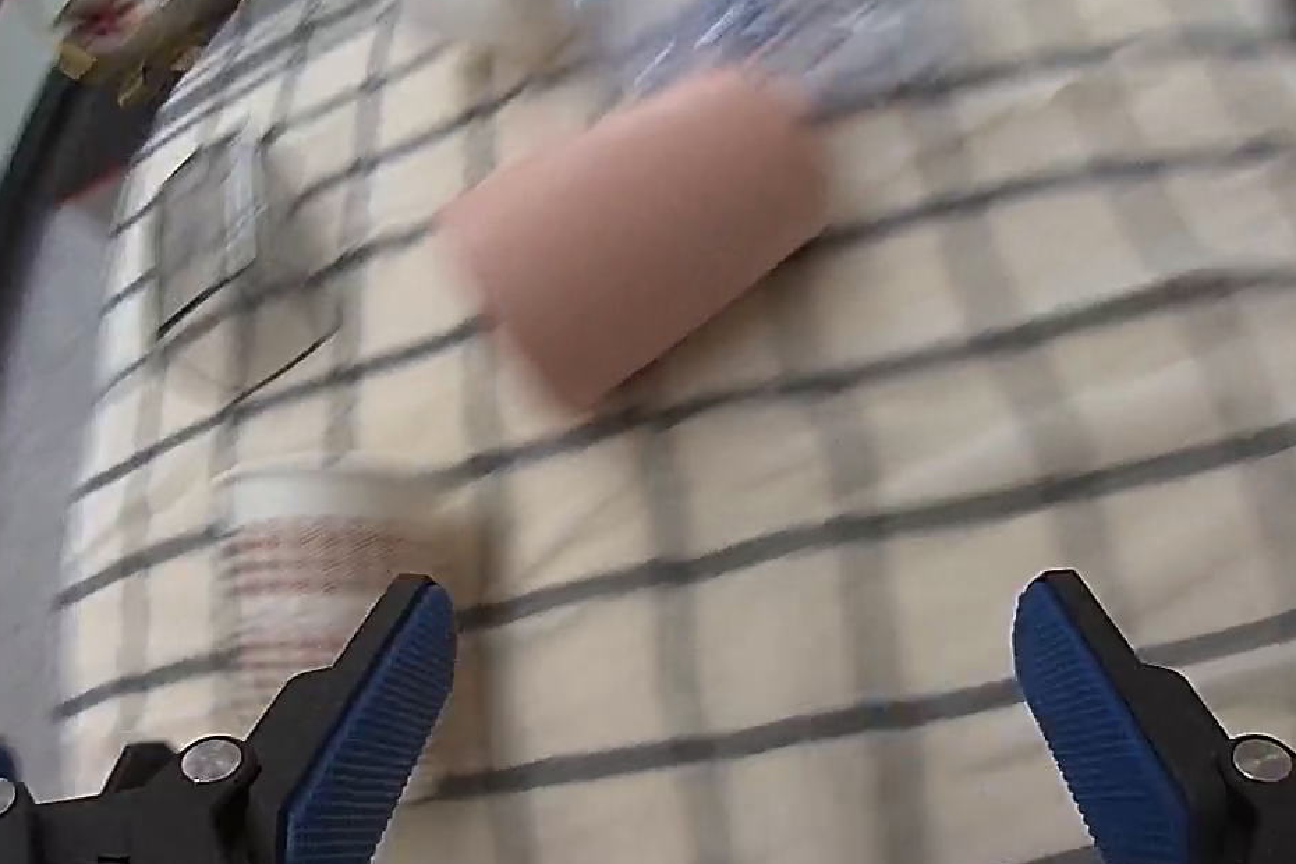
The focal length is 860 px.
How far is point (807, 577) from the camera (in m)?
0.231
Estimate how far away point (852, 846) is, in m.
0.197
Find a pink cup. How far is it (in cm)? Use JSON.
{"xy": [618, 238], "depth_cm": 22.4}
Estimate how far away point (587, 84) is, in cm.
33.3
